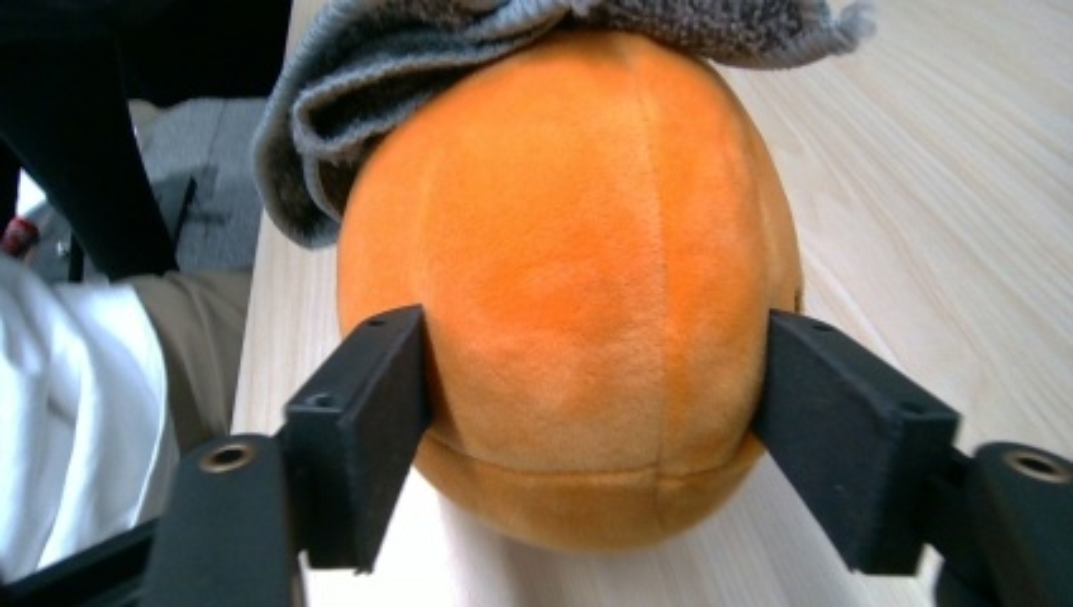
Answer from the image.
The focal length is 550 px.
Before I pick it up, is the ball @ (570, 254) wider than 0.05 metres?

Yes.

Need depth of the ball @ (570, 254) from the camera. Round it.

Around 8 centimetres.

